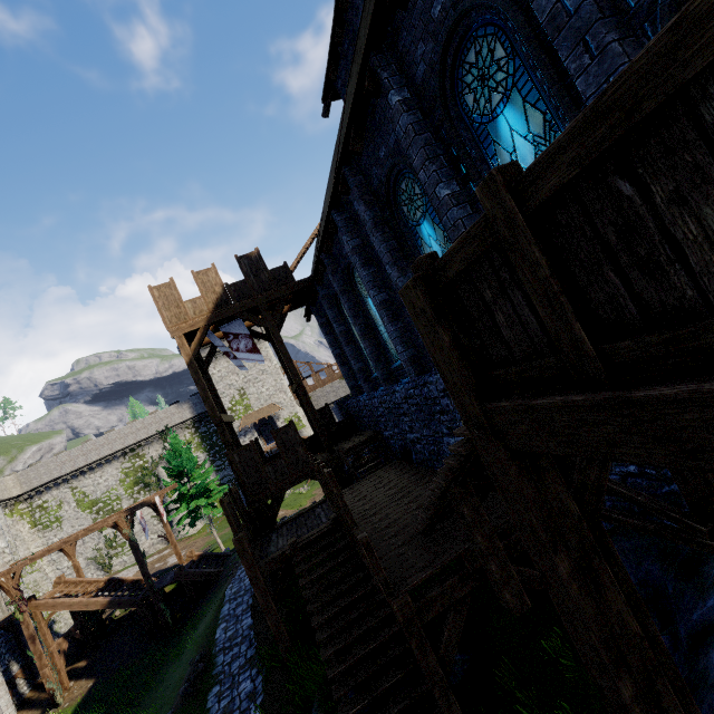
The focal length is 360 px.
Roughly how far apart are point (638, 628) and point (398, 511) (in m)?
7.40

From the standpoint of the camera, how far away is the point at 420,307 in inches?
103

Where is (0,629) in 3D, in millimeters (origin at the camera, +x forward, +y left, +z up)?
(22000, 21966, -16809)

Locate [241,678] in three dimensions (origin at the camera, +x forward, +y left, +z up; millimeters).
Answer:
(11031, 3568, -9945)

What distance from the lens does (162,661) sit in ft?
60.3

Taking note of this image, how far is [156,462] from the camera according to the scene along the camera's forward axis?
154 ft

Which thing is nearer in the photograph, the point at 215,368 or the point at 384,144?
the point at 384,144

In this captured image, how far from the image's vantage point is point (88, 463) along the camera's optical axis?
148 ft

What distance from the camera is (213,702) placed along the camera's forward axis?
1077 centimetres

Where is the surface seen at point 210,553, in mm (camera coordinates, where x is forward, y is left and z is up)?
(26062, 10710, -14375)

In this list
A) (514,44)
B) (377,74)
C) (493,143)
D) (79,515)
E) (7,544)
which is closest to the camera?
(514,44)

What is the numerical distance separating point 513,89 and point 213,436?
169ft

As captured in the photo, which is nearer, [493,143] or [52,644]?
[493,143]

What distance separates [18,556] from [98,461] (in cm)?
1673

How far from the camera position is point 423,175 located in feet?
21.5

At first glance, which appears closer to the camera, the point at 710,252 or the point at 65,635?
the point at 710,252

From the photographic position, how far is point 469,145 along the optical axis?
5.88 metres

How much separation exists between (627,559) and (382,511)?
246 inches

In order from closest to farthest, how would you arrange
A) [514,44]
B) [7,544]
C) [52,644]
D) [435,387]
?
1. [514,44]
2. [435,387]
3. [52,644]
4. [7,544]

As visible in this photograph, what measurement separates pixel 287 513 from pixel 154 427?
83.4ft

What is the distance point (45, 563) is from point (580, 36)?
205 ft

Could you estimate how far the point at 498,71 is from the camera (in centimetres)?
499

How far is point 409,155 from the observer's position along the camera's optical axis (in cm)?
668
